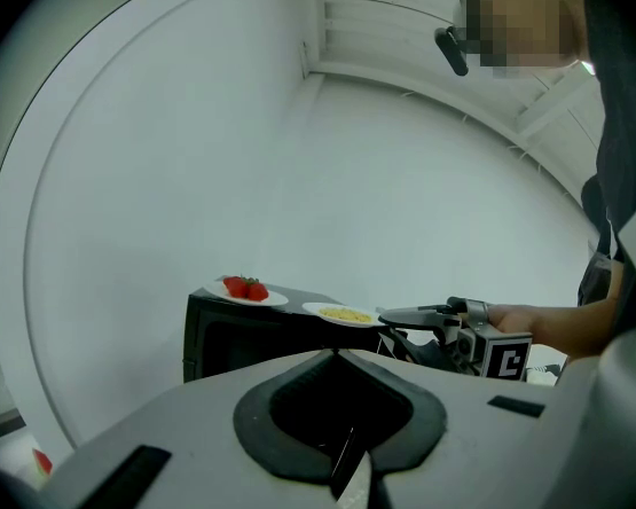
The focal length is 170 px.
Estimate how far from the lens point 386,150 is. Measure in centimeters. I'd say 104.2 centimeters.
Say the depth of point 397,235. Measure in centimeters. 97.6 centimeters from the camera.
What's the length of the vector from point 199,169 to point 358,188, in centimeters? It comes to 83.4 centimeters.
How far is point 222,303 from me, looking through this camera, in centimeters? About 24.0 centimeters.
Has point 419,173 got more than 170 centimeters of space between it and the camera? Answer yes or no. no
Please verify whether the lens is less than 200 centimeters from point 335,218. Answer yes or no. yes
